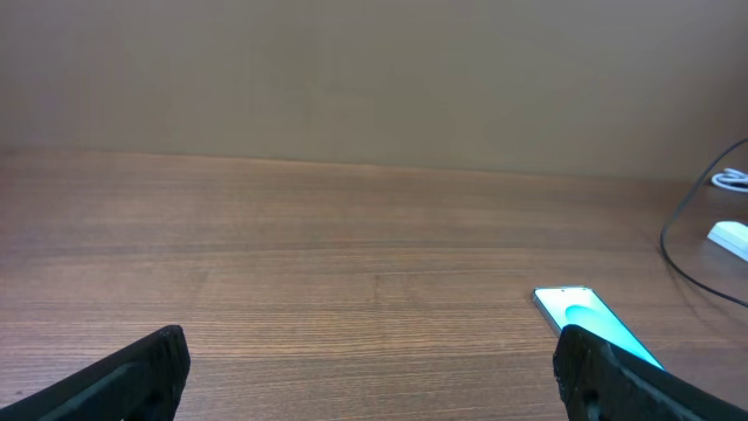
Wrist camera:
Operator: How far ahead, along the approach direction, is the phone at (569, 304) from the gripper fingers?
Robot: Approx. 223 mm.
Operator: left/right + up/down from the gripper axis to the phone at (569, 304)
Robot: Move 192 mm right and 174 mm down.
